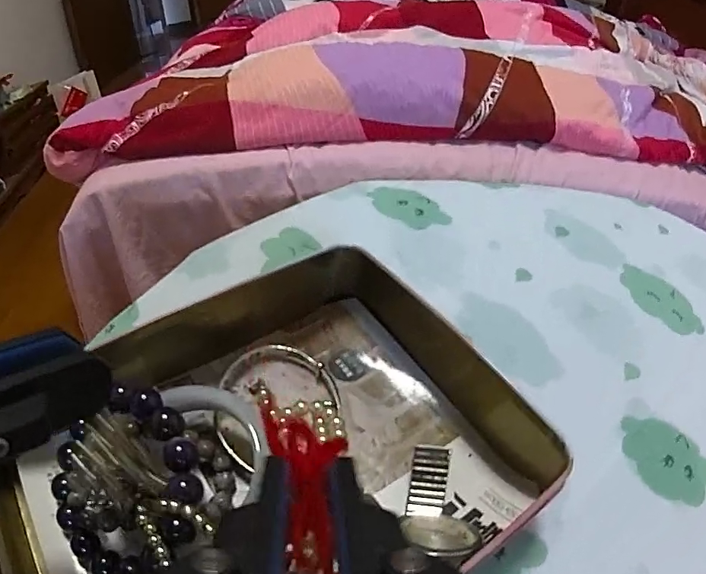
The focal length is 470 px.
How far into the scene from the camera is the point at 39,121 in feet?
5.748

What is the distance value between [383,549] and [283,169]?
0.692 metres

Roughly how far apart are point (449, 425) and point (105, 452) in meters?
0.148

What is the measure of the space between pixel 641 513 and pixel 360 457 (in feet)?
0.457

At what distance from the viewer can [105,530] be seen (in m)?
0.135

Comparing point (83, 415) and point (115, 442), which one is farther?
point (115, 442)

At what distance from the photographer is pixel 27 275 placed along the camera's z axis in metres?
1.246

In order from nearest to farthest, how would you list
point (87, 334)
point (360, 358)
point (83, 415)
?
point (83, 415) < point (360, 358) < point (87, 334)

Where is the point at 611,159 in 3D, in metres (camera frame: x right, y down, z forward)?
(0.494, -0.256, 0.771)

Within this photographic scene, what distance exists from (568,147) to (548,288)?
62.6cm

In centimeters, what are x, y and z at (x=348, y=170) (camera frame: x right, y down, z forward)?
(-0.5, -18.6, 72.6)

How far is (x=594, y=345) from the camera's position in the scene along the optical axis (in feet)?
0.793

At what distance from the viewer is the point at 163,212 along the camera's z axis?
0.736 m

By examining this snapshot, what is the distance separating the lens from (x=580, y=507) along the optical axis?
0.174 metres

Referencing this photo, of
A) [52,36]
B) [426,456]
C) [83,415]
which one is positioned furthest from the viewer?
[52,36]

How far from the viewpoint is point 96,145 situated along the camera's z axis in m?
0.729

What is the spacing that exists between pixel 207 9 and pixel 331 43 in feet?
8.332

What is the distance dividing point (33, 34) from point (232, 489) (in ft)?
10.174

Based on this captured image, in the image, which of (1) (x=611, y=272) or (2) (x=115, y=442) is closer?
(2) (x=115, y=442)

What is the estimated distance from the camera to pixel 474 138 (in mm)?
762

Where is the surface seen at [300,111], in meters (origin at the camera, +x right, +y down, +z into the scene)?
(-0.078, -0.289, 0.723)

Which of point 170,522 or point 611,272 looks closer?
point 170,522

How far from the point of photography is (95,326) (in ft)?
2.800
